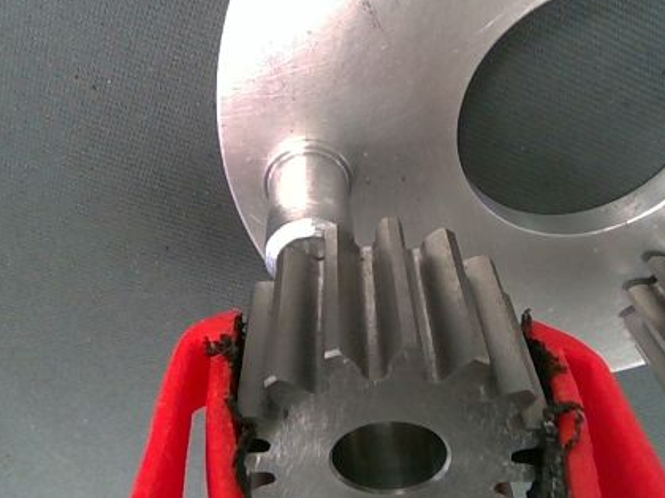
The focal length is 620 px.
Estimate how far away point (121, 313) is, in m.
0.147
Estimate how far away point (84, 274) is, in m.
0.141
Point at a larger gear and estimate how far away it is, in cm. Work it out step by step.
Position in the image: (391, 400)
Edge pixels: (238, 397), (530, 363)
Span in pixels = sqrt((530 - 238)**2 + (397 - 363)**2) = 294 px
True span ~ 3.6 cm
Depth = focal length * true span / span in pixels = 620 * 3.6 / 294 = 7.6 cm
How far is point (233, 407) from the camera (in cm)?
7.6
